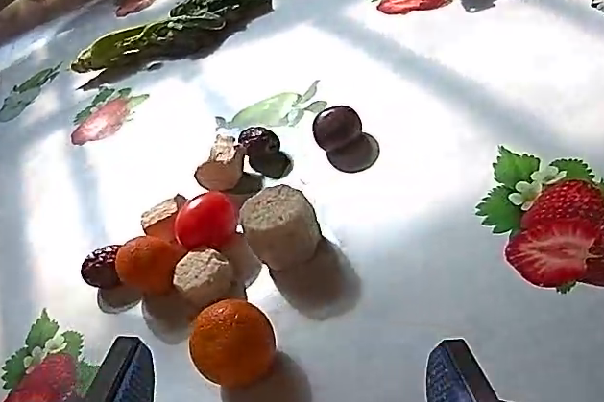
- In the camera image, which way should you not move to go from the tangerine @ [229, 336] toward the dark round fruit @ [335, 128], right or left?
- left
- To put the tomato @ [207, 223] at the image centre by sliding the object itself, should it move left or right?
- right
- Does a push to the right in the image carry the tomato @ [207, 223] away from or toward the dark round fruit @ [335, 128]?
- toward
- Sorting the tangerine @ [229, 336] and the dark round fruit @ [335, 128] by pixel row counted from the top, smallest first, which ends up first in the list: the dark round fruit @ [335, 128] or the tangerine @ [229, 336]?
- the dark round fruit
